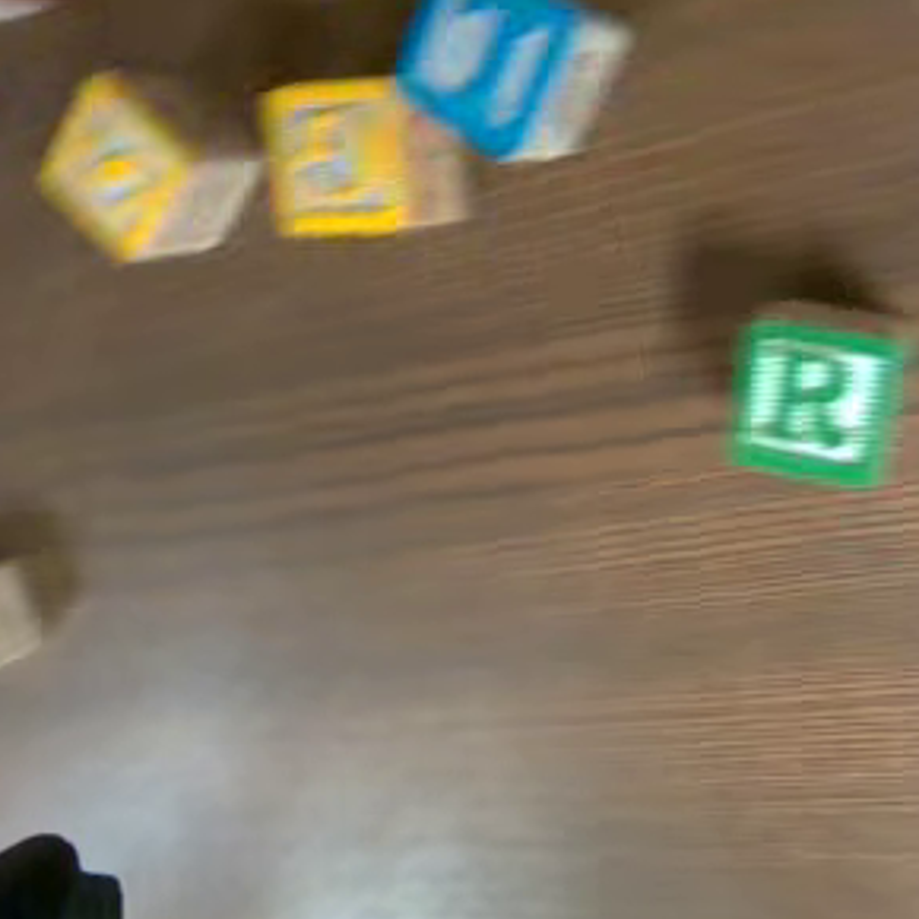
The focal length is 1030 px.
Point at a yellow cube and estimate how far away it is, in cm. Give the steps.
Position in the image: (362, 160)
Edges: (357, 81), (371, 233)
Size in the image = sqrt((371 - 357)^2 + (233 - 81)^2) = 153 px
Physical size: about 3.1 cm
Distance = focal length * physical size / size in the image = 1030 * 3.1 / 153 = 20.9 cm
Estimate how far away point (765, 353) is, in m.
0.207
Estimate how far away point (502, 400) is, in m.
0.262
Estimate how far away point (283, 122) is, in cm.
22.2
